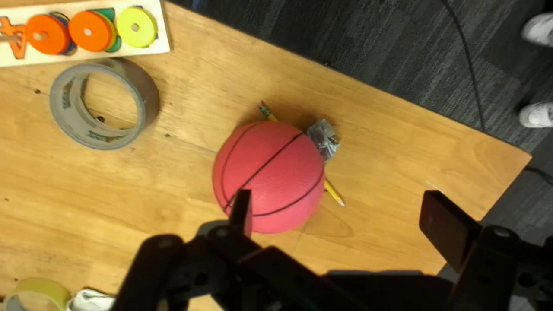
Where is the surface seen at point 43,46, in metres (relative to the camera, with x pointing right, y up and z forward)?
(-0.222, 0.106, 0.301)

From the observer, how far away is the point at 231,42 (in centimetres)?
33.8

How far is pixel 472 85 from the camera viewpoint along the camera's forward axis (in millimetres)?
1276

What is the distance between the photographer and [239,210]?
134 mm

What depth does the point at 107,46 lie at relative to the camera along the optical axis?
1.016 ft

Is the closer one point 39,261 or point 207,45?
point 207,45

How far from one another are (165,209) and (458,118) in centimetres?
130.6

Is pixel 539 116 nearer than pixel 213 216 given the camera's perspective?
No

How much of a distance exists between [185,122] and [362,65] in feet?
3.30

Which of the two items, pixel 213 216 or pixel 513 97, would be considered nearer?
pixel 213 216

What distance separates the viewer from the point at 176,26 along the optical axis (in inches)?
13.00

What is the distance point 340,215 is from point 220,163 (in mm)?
205

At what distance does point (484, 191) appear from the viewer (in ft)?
1.41

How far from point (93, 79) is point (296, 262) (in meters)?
0.35

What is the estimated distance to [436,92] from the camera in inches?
50.49

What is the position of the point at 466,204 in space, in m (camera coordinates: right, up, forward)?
(0.260, -0.065, 0.437)

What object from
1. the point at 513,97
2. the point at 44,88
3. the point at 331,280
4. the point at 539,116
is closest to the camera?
the point at 331,280

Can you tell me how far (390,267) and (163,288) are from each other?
46.1 centimetres

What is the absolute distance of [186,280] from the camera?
11.1 cm

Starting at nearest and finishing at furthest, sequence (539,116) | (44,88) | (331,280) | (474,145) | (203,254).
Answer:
(331,280)
(203,254)
(44,88)
(474,145)
(539,116)

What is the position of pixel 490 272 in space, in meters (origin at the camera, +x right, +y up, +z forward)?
(0.058, -0.032, 0.087)

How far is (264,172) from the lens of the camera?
0.29m

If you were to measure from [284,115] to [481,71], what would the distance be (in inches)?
48.04
